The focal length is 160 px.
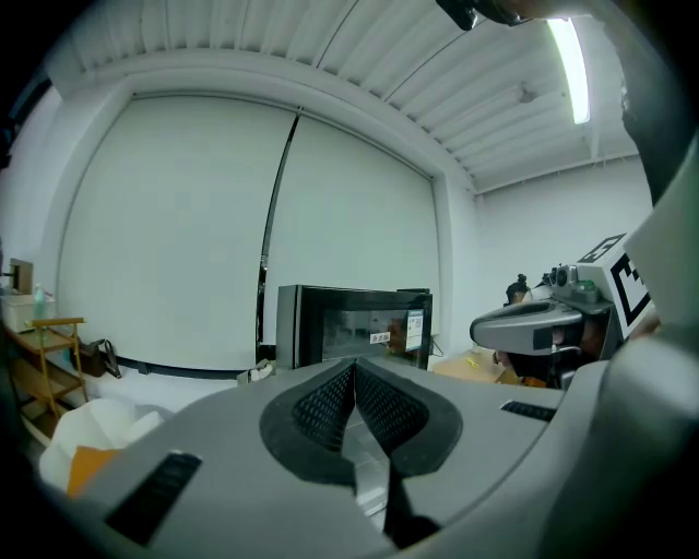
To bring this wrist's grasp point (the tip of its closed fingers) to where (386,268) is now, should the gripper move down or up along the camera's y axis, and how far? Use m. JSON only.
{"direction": "up", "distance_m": 0.143}

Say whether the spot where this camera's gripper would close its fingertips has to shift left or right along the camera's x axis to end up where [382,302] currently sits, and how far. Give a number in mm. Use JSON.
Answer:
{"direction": "right", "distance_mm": 64}

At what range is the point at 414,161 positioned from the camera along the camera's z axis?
1597mm

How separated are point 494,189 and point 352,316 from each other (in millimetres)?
3076

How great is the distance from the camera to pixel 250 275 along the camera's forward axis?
2.957 feet

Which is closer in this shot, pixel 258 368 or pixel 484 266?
pixel 258 368

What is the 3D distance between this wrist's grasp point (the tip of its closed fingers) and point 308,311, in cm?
19.2

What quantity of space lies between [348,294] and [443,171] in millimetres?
2254

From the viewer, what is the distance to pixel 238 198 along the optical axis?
2.788ft

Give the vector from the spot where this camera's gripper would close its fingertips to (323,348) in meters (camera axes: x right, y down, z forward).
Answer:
(-0.058, 0.078, 0.180)

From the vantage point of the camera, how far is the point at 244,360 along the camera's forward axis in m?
0.86

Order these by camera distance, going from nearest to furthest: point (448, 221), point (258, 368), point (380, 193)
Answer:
point (258, 368) → point (380, 193) → point (448, 221)

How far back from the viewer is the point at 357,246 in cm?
127.1

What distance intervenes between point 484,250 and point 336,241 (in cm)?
225.0

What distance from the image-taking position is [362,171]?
51.81 inches

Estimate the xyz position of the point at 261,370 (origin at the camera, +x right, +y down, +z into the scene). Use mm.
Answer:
(-508, 528, 803)

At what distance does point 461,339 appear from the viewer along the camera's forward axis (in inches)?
63.58

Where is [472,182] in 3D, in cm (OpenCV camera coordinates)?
(186.6, -146.9, 198.1)

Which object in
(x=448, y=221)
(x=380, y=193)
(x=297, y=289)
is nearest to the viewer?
(x=297, y=289)

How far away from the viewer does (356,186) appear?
4.210 feet

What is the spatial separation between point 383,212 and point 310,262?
2.660 ft

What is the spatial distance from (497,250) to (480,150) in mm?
1393

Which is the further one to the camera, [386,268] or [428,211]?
[428,211]

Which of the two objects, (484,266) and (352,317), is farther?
(484,266)

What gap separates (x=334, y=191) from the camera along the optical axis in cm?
118.7

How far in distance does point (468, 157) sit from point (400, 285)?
2055mm

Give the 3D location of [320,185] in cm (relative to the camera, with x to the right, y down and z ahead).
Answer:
(-22.6, -70.4, 113.5)
